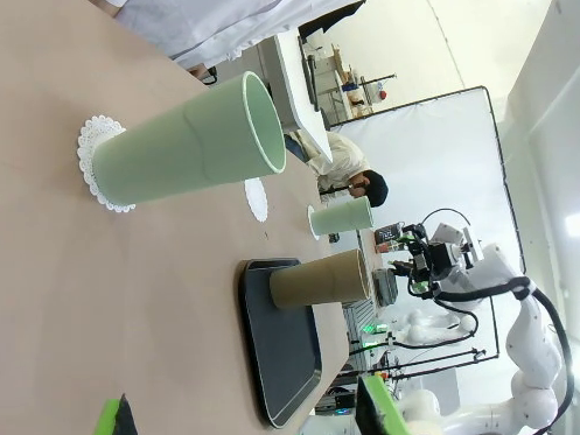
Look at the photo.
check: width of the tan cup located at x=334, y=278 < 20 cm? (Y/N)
Y.
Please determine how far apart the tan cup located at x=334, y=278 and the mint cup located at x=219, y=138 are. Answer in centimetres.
40.8 cm.
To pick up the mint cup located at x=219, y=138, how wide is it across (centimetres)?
6.9 cm.
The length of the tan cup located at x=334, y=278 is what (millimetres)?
162 mm.
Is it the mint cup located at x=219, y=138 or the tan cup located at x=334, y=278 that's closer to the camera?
The mint cup.
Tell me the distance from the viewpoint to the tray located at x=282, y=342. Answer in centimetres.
70.6 cm.
